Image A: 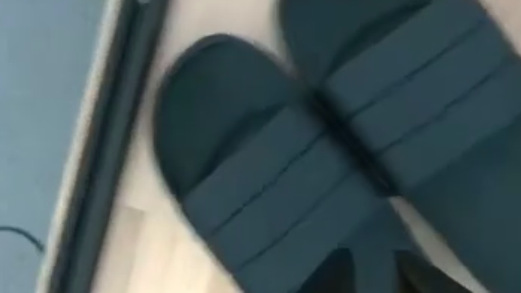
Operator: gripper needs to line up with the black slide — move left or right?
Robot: right
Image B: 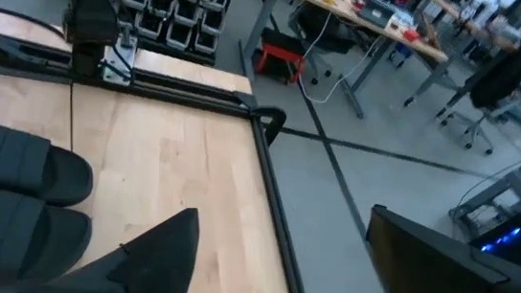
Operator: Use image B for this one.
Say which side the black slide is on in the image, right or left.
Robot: left
